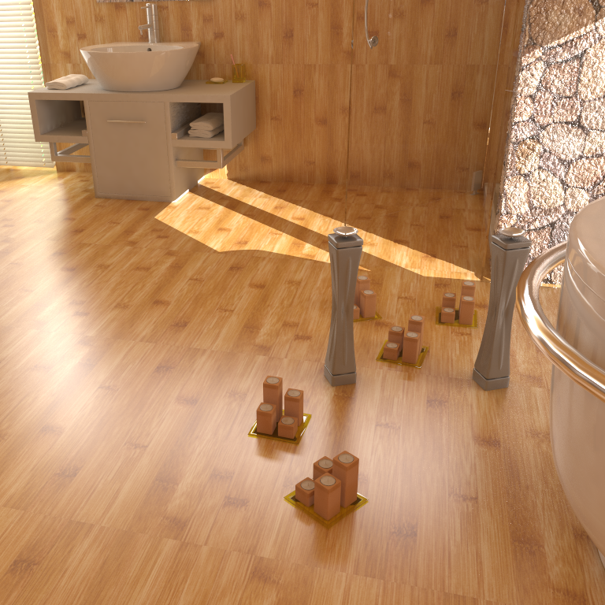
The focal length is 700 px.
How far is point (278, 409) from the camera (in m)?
1.830
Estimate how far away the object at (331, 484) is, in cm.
162.3
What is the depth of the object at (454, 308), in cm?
244.0
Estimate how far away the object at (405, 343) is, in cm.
222.3
